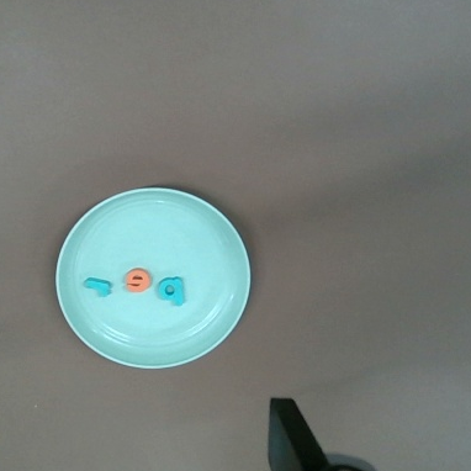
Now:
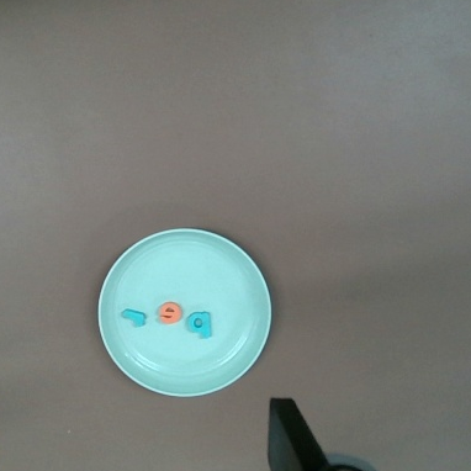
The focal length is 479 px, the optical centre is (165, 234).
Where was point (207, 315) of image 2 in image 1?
[180, 280]
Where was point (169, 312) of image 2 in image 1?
[137, 280]
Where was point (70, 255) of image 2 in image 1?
[20, 221]
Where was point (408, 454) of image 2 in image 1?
[392, 408]
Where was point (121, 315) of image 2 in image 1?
[83, 284]
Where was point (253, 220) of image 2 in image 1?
[229, 172]
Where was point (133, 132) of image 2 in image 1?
[84, 71]
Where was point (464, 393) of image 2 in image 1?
[452, 347]
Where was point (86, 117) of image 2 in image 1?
[25, 54]
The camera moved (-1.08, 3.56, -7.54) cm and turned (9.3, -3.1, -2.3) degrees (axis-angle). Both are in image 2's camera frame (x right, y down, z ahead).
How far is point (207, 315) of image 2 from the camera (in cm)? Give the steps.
Match in image 1: (180, 280)
Lens distortion: small
Corrected for the turn = (180, 280) rotated by (-9.3, 3.1, 2.3) degrees = (203, 362)
Shift in y = 362 − 315 = 47 px
Pixels from centre = 362 − 234 = 128 px
Depth = (focal length × move down − pixels from centre × move ahead) / shift = (479 × 3.56 − 128 × (-7.54)) / 47 = (1705.24 − (-965.12)) / 47 = 2670.36 / 47 = 56.8 cm
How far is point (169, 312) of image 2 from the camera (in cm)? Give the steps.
Match in image 1: (137, 280)
Lens distortion: small
Corrected for the turn = (137, 280) rotated by (-9.3, 3.1, 2.3) degrees = (159, 360)
Shift in y = 360 − 312 = 48 px
Pixels from centre = 360 − 234 = 126 px
Depth = (focal length × move down − pixels from centre × move ahead) / shift = (479 × 3.56 − 126 × (-7.54)) / 48 = (1705.24 − (-950.04)) / 48 = 2655.28 / 48 = 55.3 cm
